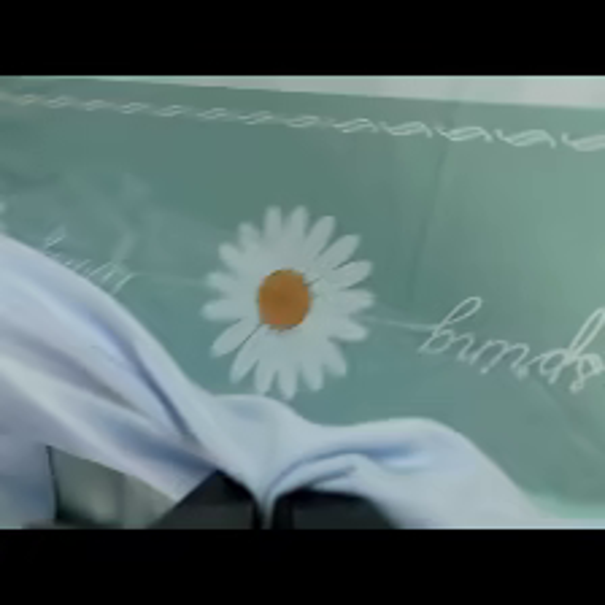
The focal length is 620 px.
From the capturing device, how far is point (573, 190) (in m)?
0.359

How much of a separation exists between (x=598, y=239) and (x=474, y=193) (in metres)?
0.075

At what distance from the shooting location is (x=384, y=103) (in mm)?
402

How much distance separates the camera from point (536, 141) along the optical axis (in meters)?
0.367

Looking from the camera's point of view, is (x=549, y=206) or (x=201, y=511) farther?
(x=549, y=206)

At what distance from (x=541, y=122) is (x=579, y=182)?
0.042m

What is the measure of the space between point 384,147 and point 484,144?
6.2cm

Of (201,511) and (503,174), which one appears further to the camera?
(503,174)

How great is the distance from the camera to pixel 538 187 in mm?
367

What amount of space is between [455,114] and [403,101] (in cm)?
3.4

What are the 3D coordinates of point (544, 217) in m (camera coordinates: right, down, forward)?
(0.166, -0.070, 0.367)

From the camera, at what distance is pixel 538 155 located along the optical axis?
36.7 centimetres

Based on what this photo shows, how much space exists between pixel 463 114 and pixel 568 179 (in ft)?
0.244

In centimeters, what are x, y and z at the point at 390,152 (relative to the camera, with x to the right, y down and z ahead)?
(8.3, -11.9, 40.2)

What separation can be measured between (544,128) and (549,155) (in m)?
0.016

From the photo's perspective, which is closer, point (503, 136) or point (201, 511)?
point (201, 511)

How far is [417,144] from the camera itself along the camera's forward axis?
0.396 metres

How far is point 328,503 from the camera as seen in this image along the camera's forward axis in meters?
0.143

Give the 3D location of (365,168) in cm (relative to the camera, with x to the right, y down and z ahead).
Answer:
(6.8, -11.0, 40.8)

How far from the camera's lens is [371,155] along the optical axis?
407 mm

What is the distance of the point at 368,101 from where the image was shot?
406 millimetres
